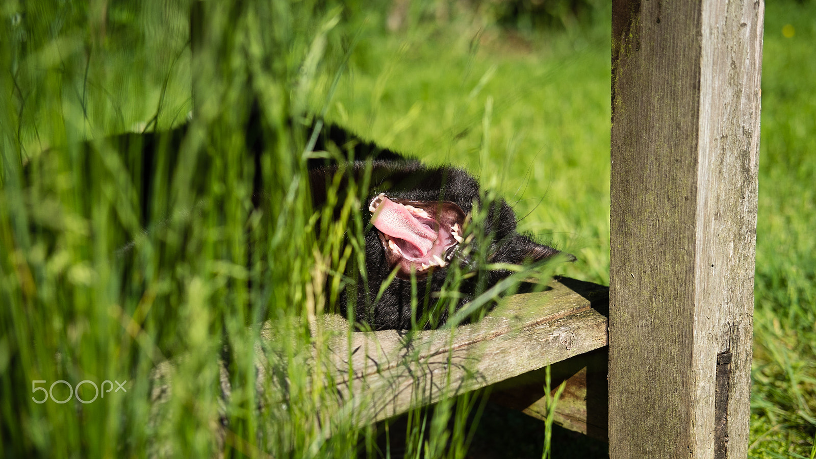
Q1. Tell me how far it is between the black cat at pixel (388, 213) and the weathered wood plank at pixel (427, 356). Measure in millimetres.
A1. The real-world distance between the black cat at pixel (388, 213) and the weathered wood plank at pixel (427, 356) is approximately 131mm.

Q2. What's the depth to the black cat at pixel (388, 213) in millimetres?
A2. The black cat at pixel (388, 213) sits 563mm from the camera.

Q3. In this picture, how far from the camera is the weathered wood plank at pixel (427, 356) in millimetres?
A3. Relative to the camera, the weathered wood plank at pixel (427, 356) sits at a depth of 470mm.

